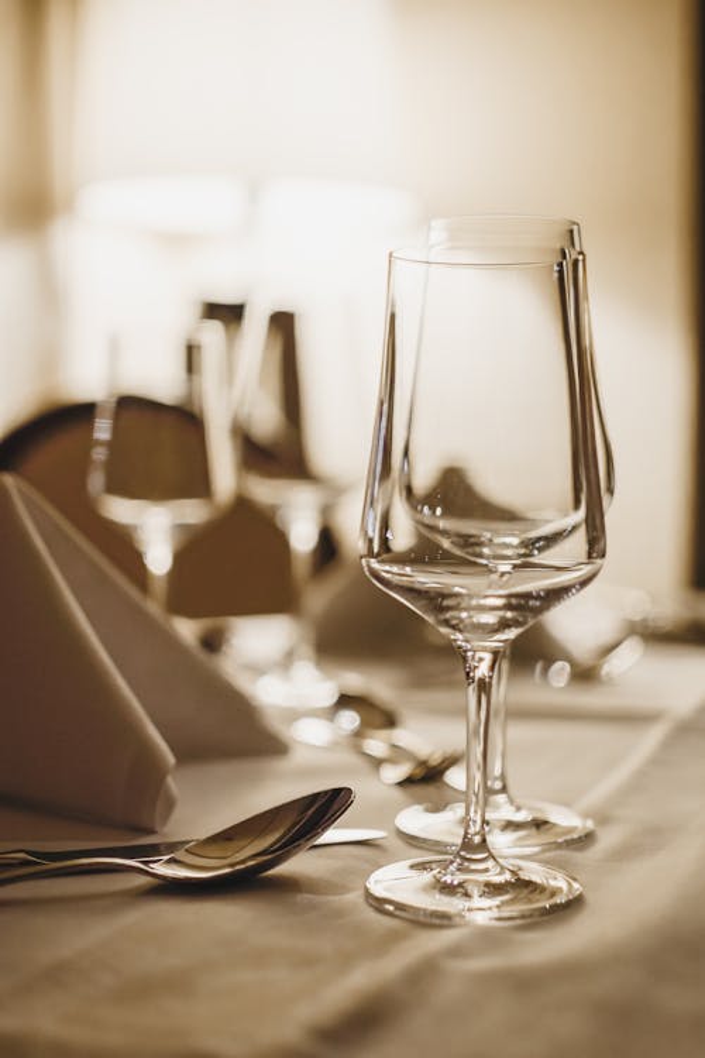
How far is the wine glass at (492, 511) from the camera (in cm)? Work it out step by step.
Edge pixels: (509, 219), (500, 852)
Real size: about 21.3 cm
Size in the image = sqrt((509 - 500)^2 + (852 - 219)^2) = 633 px
Focal length: about 3250 px
Distance from the camera = focal length * real size / size in the image = 3250 * 21.3 / 633 = 109.4 cm
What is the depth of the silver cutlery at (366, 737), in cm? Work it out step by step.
Edge pixels: (309, 714), (443, 777)
Real size: about 5.7 cm
Size in the image = sqrt((443 - 309)^2 + (777 - 714)^2) = 148 px
Distance from the camera = focal length * real size / size in the image = 3250 * 5.7 / 148 = 125.2 cm
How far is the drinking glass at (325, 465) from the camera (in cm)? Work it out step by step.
Edge pixels: (345, 181), (259, 698)
Real size: about 24.6 cm
Size in the image = sqrt((345 - 259)^2 + (698 - 181)^2) = 524 px
Distance from the camera = focal length * real size / size in the image = 3250 * 24.6 / 524 = 152.6 cm
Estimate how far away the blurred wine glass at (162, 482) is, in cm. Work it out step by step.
Edge pixels: (218, 322), (160, 607)
Real size: about 12.8 cm
Size in the image = sqrt((218 - 160)^2 + (607 - 322)^2) = 291 px
Distance from the camera = focal length * real size / size in the image = 3250 * 12.8 / 291 = 143.0 cm
